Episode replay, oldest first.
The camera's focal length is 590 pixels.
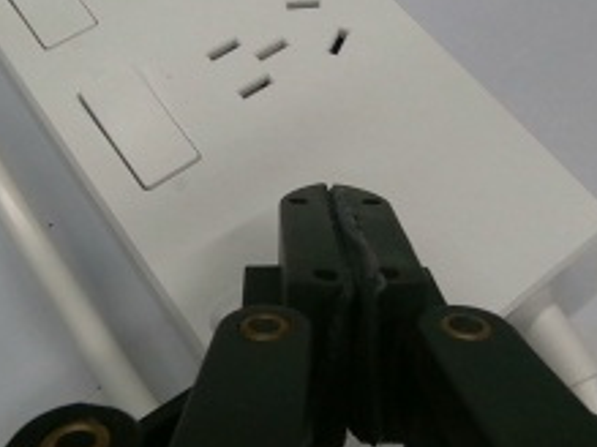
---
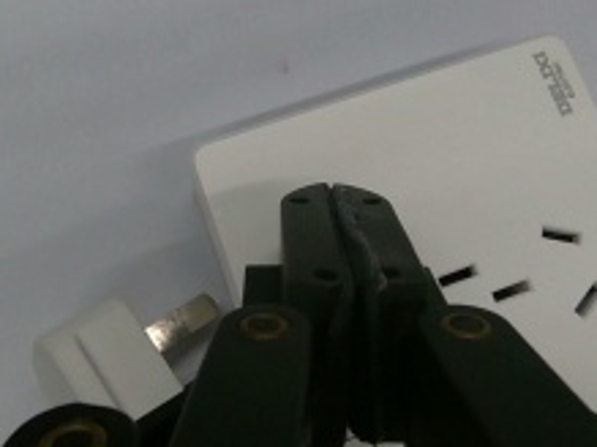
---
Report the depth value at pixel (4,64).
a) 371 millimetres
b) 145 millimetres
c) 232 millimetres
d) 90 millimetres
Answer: b) 145 millimetres
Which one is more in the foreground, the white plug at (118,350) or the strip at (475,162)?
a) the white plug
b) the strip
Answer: a) the white plug
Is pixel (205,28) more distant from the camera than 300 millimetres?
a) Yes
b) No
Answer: b) No
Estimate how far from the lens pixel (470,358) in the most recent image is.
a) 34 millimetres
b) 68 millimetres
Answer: b) 68 millimetres
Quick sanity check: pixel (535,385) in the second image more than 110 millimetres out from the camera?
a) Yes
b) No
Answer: b) No
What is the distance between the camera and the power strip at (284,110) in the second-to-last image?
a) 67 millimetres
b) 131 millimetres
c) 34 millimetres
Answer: b) 131 millimetres
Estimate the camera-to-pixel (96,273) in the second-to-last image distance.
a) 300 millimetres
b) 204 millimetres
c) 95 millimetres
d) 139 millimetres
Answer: d) 139 millimetres
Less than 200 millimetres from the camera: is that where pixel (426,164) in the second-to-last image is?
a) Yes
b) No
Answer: a) Yes
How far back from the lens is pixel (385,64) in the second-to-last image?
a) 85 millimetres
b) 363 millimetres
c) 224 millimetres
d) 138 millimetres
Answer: d) 138 millimetres
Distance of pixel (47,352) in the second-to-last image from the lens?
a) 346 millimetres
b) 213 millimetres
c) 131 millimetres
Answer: c) 131 millimetres
